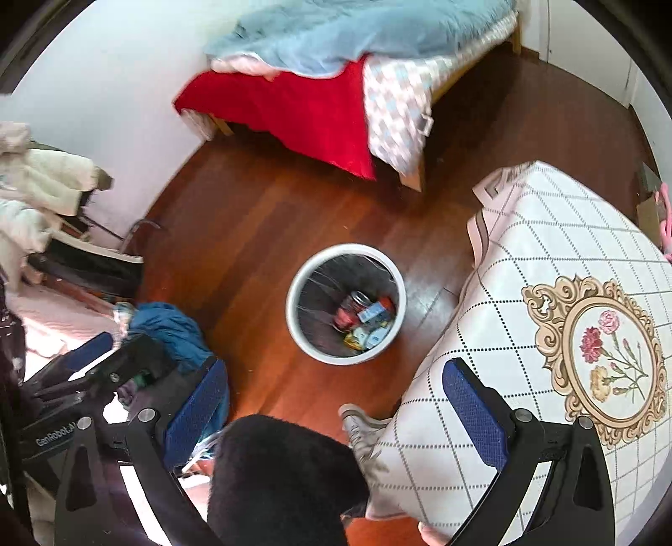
Input: Determine the additional camera distance of pixel x=231, y=338 over pixel x=419, y=287. Roughly is fine.
Output: ~0.14 m
Input: Determine the additional camera distance of pixel x=165, y=131 over pixel x=230, y=415. Roughly is fine.
Output: ~0.38 m
Input: Determine the additional camera distance of pixel x=160, y=137 over pixel x=535, y=341. Roughly is fine.
Output: ~0.91 m
Input: What's the straight distance from pixel x=231, y=338 over to pixel x=477, y=483? Roughly is fine.
Output: ~0.85 m
Input: Quick one: depth of pixel x=477, y=483? Roughly is fine.
Output: ~0.19 m
Input: distance pixel x=535, y=341 and pixel x=160, y=137
Roughly is fine.
Output: ~1.87 m
Input: Now find how far pixel x=230, y=415 is from pixel x=419, y=287. Roughly is fine.
Output: ~0.75 m
